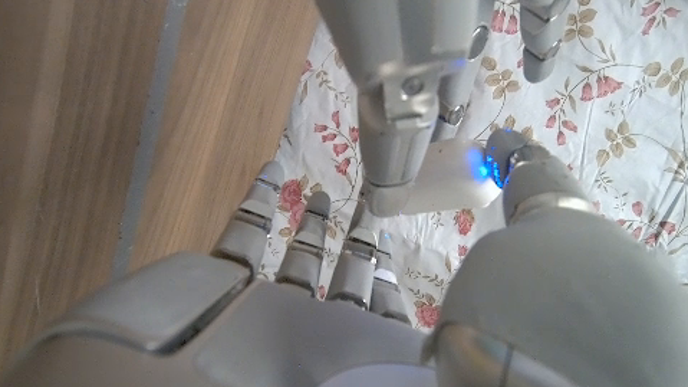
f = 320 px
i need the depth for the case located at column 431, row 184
132mm.

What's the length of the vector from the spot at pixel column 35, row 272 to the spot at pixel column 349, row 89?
423mm.

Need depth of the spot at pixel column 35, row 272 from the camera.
246mm.

